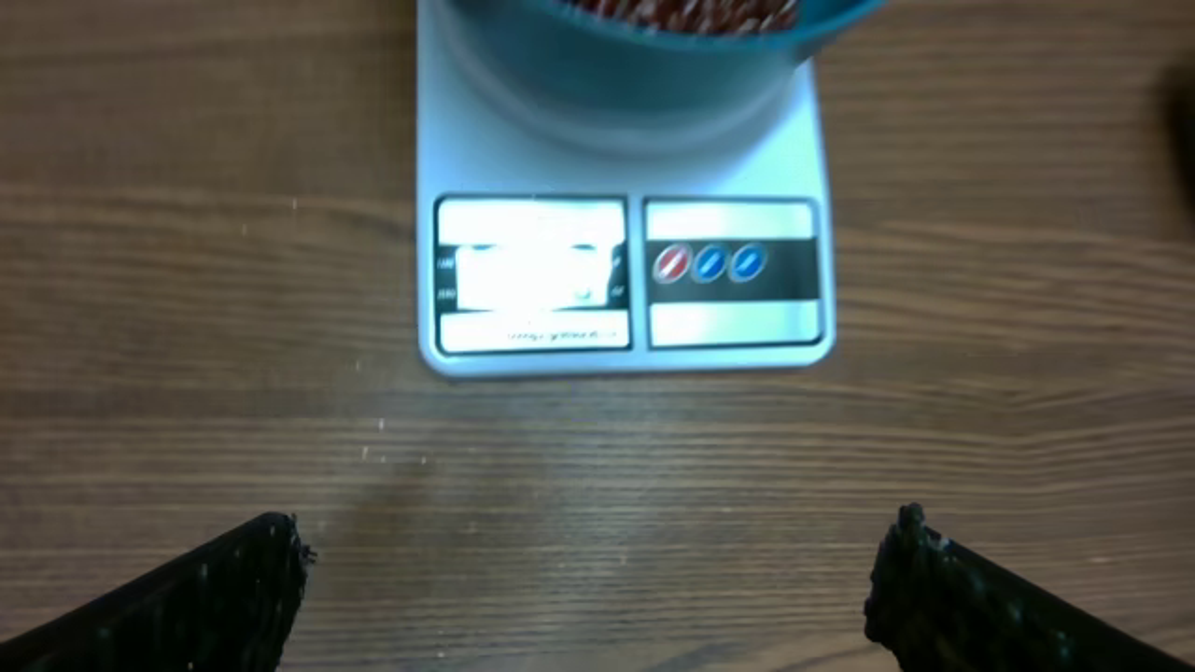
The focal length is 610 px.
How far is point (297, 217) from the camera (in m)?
0.223
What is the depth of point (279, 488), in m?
0.205
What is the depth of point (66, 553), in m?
0.192
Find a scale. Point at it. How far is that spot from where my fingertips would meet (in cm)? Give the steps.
Where the fingertips would meet: at (594, 552), depth ~ 9.5 cm
Scale: at (624, 241), depth ~ 21.9 cm
Forward = object depth - fingertip depth = 21.9 - 9.5 = 12.4 cm
Right of the fingertips ~ 1.0 cm
Down from the fingertips ~ -6.8 cm
Straight-line distance = sqrt(forward**2 + right**2 + down**2) = sqrt(12.4**2 + 1.0**2 + (-6.8)**2) = 14.2 cm
